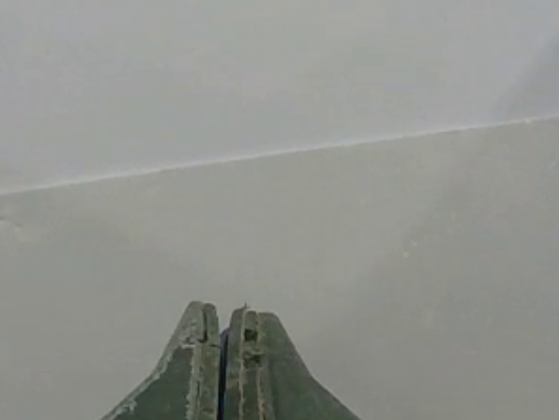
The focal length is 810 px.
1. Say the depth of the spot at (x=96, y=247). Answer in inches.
Around 27.3 inches.
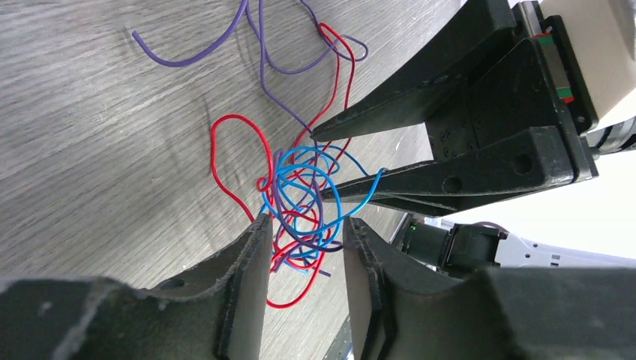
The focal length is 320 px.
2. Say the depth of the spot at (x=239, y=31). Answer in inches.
Around 6.4 inches.
